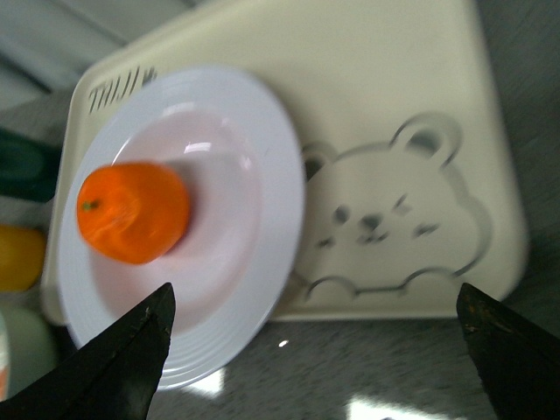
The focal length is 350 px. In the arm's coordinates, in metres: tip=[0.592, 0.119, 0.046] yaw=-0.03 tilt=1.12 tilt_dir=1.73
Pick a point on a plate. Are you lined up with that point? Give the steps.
Plate: pixel (208, 122)
Going straight down, the gripper lands at: (368, 361)
Gap right in the image ≈ -0.092 m
Gap up in the image ≈ 0.165 m
Image right, in the arm's axes = (cos(yaw), sin(yaw)) = (cos(-0.03), sin(-0.03)) = (1.000, -0.030)
Image up, in the arm's axes = (-sin(yaw), cos(yaw)) = (0.030, 1.000)
Move = gap right × image right + gap up × image up = -0.092 × (1.000, -0.030) + 0.165 × (0.030, 1.000) = (-0.087, 0.168) m
Goal = tip + move = (0.592, 0.119) + (-0.087, 0.168) = (0.505, 0.287) m
Length of the move = √((-0.087)² + 0.168²) = 0.189 m
Lined up (within 0.02 m)? 0.189 ≥ 0.02, so no
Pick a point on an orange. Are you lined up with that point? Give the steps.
Orange: pixel (133, 206)
Going straight down, the gripper lands at: (368, 361)
Gap right in the image ≈ -0.128 m
Gap up in the image ≈ 0.087 m
Image right, in the arm's axes = (cos(yaw), sin(yaw)) = (cos(-0.03), sin(-0.03)) = (1.000, -0.030)
Image up, in the arm's axes = (-sin(yaw), cos(yaw)) = (0.030, 1.000)
Move = gap right × image right + gap up × image up = -0.128 × (1.000, -0.030) + 0.087 × (0.030, 1.000) = (-0.125, 0.091) m
Goal = tip + move = (0.592, 0.119) + (-0.125, 0.091) = (0.467, 0.210) m
Length of the move = √((-0.125)² + 0.091²) = 0.155 m
Lined up (within 0.02 m)? 0.155 ≥ 0.02, so no
